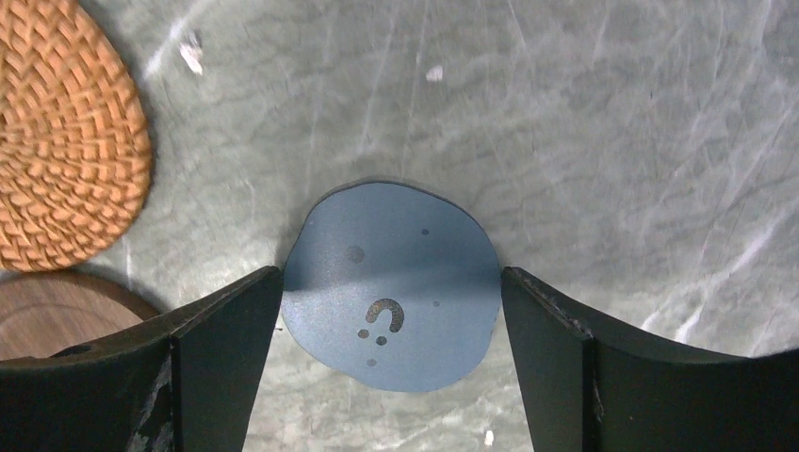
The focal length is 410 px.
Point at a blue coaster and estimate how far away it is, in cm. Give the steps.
Location: (392, 298)
Endpoints: (293, 247), (492, 327)
Span in the image = sqrt((492 - 293)**2 + (327 - 247)**2) = 214 px
True span ~ 8.1 cm
Distance = focal length * true span / span in the image = 410 * 8.1 / 214 = 15.5 cm
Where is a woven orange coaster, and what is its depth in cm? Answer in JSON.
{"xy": [75, 153], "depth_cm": 13.3}
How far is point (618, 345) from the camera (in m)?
0.074
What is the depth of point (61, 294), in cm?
14.9
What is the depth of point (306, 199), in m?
0.143
